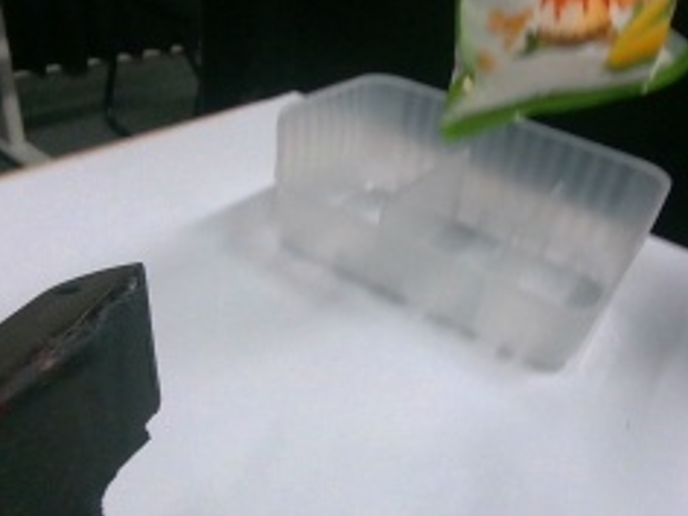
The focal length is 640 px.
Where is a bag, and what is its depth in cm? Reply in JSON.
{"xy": [569, 45], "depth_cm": 30.6}
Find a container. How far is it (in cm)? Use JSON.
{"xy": [488, 225], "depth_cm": 48.9}
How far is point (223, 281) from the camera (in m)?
0.397
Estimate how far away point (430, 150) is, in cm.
49.2
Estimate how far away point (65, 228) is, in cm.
41.5
